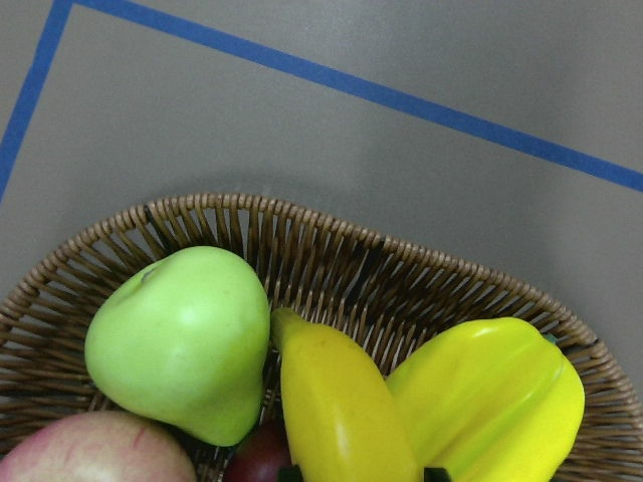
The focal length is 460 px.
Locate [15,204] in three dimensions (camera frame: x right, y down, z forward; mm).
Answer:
(-158, -18, 238)

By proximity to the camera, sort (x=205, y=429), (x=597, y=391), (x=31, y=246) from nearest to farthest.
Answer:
(x=205, y=429) < (x=597, y=391) < (x=31, y=246)

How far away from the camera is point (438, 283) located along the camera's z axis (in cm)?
21.2

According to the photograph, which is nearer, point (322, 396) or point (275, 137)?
point (322, 396)

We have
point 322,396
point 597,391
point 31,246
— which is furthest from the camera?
point 31,246

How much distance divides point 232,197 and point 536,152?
0.168 metres

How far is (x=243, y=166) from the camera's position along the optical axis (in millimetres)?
245

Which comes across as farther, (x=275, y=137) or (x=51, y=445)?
(x=275, y=137)

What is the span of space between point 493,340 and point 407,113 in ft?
0.423

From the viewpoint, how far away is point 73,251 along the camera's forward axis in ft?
0.648

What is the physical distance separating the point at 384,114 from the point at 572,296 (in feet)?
0.468

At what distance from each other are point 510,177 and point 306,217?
0.124m

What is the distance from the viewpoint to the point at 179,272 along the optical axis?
0.183 metres

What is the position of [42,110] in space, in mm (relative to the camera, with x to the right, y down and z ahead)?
(-145, -67, 240)

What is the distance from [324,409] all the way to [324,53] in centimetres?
18.4

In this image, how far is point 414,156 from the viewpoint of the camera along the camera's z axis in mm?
251

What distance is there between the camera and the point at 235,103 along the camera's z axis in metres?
0.246

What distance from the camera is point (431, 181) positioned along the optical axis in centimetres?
25.1

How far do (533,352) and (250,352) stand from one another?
11.1 centimetres

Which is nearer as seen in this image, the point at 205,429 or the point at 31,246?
the point at 205,429

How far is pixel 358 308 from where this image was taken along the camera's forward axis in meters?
0.236

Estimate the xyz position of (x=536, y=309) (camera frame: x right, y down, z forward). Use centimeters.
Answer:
(9.6, 3.1, 20.7)

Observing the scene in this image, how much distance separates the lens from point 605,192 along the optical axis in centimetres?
25.6
